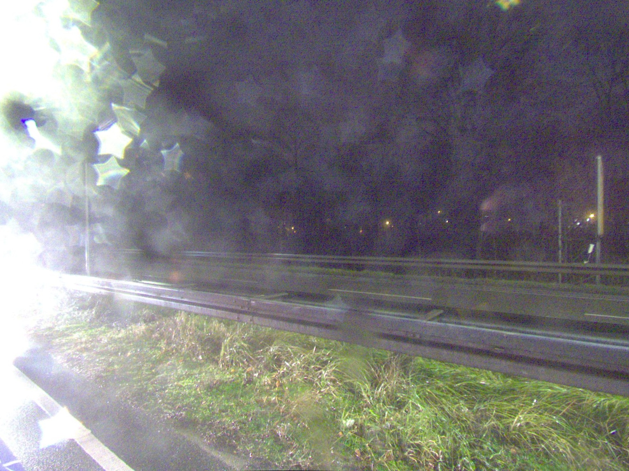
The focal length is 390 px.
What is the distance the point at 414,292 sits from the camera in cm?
1129

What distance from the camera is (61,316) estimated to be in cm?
763

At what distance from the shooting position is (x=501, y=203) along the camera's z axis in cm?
1958

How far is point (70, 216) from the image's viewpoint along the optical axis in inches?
1907

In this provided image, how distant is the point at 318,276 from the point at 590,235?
924 centimetres

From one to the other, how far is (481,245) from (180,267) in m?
16.5

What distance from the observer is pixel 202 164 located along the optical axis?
48.6 meters

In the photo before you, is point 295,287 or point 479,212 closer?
point 295,287

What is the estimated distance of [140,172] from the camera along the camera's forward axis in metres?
59.8

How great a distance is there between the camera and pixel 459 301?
9160 millimetres

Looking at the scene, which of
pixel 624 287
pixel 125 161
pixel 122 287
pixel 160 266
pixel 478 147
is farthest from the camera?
pixel 125 161

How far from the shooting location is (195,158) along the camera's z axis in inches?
2050

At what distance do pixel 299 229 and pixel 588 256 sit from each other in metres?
39.0

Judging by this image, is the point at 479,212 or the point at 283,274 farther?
the point at 479,212

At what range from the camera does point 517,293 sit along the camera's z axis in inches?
466

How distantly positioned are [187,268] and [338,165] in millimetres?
19455

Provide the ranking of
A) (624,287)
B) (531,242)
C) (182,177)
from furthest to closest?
(182,177)
(531,242)
(624,287)

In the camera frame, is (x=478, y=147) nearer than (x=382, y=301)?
No

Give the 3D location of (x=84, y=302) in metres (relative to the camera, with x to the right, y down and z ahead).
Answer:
(-4.73, 1.33, 7.79)

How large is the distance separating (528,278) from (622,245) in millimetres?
2956

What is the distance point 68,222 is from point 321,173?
34.2 meters

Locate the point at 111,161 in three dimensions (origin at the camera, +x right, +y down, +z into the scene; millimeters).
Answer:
(-36883, -13030, 68876)

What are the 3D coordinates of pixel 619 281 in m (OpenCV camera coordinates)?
(9.05, 1.32, 12.26)
